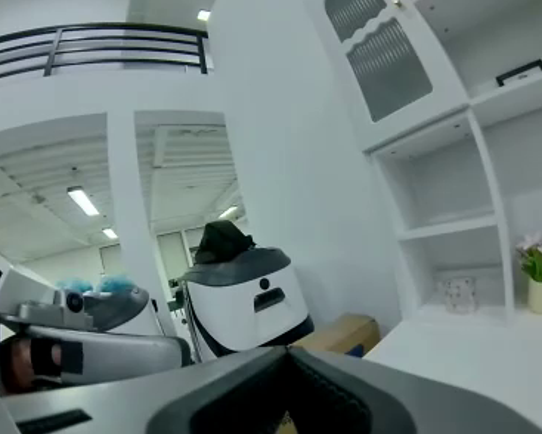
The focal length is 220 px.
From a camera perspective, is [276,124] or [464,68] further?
[276,124]

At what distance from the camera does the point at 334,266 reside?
107.9 cm

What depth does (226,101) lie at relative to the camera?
1.958 meters

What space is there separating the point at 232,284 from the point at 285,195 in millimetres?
669

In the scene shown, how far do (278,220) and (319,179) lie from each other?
467 millimetres

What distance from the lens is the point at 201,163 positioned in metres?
3.301

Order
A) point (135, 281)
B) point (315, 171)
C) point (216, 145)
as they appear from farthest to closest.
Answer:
1. point (216, 145)
2. point (135, 281)
3. point (315, 171)

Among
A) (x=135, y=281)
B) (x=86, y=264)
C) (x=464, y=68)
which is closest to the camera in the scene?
(x=464, y=68)

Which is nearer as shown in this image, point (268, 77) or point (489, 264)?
point (489, 264)

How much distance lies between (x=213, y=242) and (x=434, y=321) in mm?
876

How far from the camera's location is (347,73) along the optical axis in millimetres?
589

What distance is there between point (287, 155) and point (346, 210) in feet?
1.741

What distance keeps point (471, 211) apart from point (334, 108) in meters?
0.718

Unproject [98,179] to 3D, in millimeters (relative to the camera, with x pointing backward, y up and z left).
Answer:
(-2813, 581, 2468)

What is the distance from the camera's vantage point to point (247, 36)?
152.5 cm

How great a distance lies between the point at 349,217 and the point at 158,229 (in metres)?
4.591

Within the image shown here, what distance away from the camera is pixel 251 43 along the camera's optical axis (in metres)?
1.485

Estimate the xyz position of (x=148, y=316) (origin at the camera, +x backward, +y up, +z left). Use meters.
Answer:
(-0.719, -0.352, 0.455)

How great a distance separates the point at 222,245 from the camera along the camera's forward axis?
96.4 cm

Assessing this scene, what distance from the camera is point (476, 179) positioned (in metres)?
0.517

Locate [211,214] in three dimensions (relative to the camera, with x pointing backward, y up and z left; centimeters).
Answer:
(-484.4, 5.9, 129.3)

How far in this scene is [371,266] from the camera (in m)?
0.886
